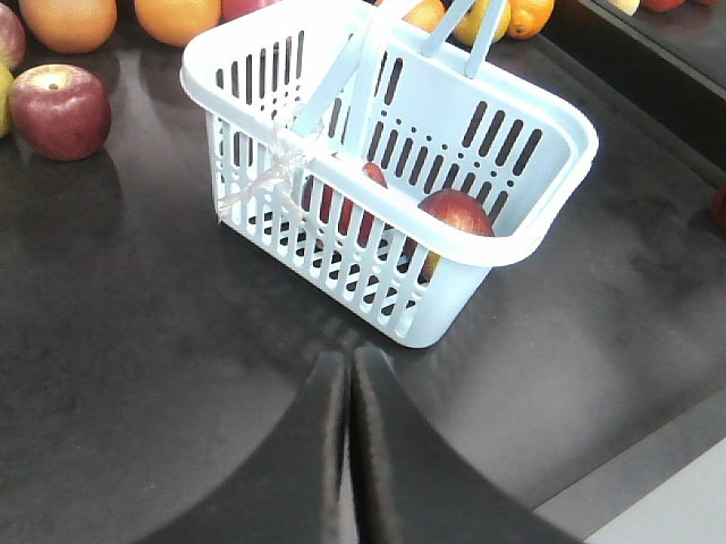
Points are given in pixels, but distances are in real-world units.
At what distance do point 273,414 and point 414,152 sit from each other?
268mm

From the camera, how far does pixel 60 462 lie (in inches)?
13.65

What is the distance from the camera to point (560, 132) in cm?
43.0

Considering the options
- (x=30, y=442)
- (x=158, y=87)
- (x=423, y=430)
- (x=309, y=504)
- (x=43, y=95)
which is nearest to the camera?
(x=309, y=504)

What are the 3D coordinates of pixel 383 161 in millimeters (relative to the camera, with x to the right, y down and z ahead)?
(47, -91, 566)

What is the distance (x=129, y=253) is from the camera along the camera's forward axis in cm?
46.1

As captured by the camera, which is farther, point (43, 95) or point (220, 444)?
point (43, 95)

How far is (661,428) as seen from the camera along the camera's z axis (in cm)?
35.3

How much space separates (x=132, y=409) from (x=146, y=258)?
0.429ft

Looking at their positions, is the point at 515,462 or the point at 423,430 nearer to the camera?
the point at 423,430

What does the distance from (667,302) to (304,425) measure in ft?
1.77

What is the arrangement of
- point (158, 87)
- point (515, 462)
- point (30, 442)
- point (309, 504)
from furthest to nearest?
1. point (158, 87)
2. point (515, 462)
3. point (30, 442)
4. point (309, 504)

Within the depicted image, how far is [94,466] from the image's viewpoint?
34.9 cm

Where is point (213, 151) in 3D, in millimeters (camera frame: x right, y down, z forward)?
(-91, -74, 416)

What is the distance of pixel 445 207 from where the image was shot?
1.480 feet

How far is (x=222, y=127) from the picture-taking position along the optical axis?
15.44 inches

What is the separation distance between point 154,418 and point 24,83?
309 millimetres

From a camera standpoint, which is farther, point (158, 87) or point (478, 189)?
point (158, 87)

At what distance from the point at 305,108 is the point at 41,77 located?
0.28 meters

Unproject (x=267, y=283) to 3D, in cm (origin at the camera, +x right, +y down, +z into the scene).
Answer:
(-5.8, 2.8, 46.2)

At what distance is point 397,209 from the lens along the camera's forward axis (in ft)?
1.07

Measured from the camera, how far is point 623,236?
1.886ft

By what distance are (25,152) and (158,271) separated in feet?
0.61
